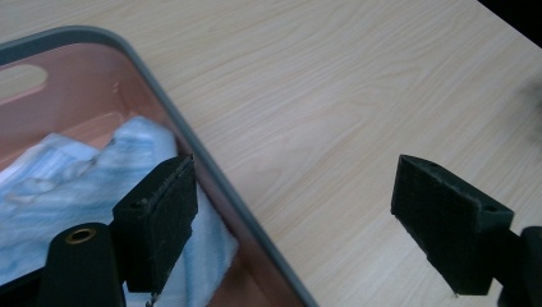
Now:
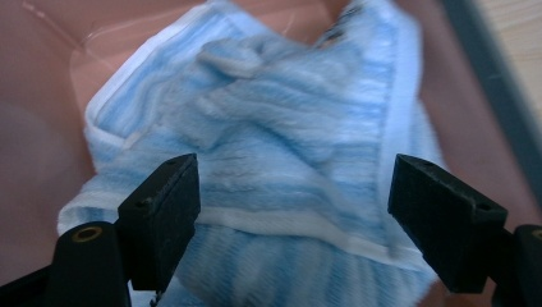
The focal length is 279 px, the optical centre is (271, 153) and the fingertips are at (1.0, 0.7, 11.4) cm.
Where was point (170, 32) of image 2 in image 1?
[8, 173]
